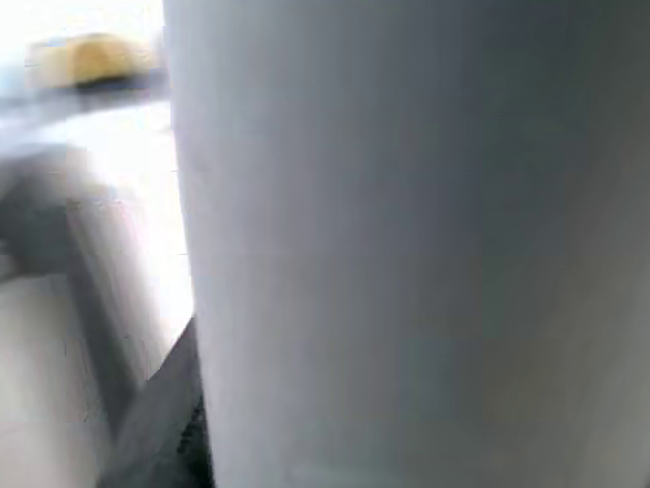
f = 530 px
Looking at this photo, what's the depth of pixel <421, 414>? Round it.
0.06 m
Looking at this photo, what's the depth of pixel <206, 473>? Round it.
0.06 m
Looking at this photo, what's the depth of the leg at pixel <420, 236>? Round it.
0.05 m
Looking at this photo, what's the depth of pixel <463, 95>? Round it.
0.04 m
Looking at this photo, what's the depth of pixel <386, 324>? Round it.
0.05 m
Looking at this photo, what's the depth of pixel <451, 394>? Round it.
0.05 m
